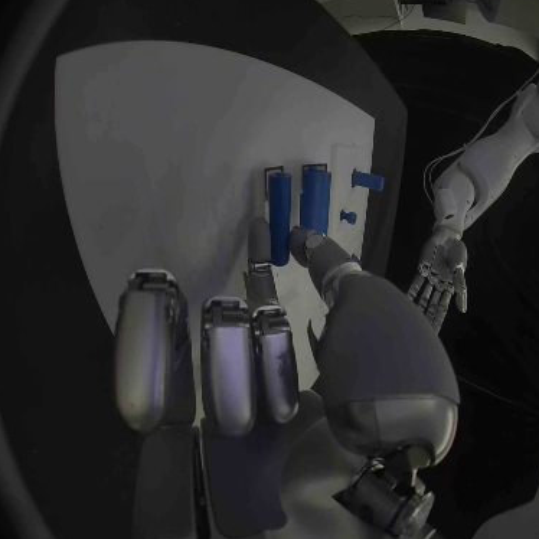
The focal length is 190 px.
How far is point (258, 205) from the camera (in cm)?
14.9
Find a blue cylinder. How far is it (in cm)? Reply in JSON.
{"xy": [314, 202], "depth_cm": 16.4}
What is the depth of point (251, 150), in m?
0.130
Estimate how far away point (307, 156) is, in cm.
18.0
